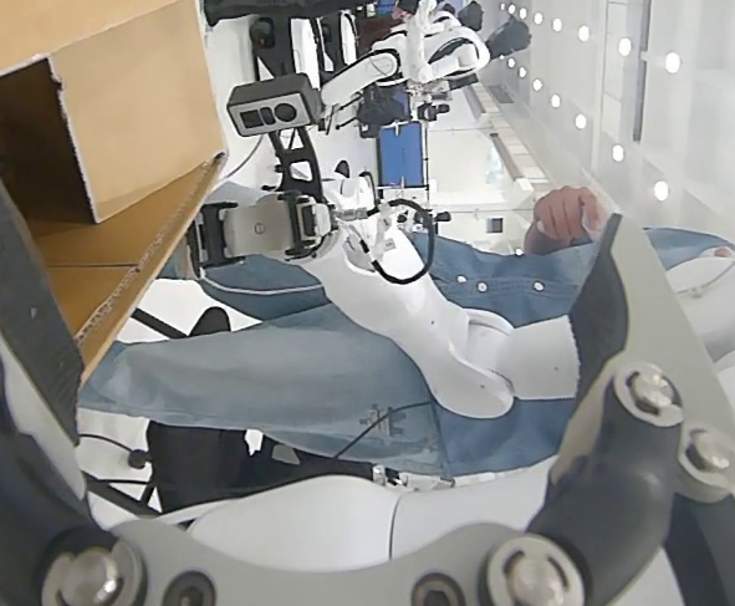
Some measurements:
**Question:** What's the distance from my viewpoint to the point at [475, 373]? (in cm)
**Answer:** Roughly 79.0 centimetres from the viewpoint.

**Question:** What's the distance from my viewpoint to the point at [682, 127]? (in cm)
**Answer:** Roughly 680.3 centimetres from the viewpoint.

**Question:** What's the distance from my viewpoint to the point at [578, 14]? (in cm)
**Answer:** Roughly 683.7 centimetres from the viewpoint.

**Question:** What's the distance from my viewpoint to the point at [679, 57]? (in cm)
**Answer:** Roughly 655.2 centimetres from the viewpoint.

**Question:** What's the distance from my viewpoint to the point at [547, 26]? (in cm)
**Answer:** Roughly 698.1 centimetres from the viewpoint.

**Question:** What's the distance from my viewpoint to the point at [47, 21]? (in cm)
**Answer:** Roughly 20.1 centimetres from the viewpoint.

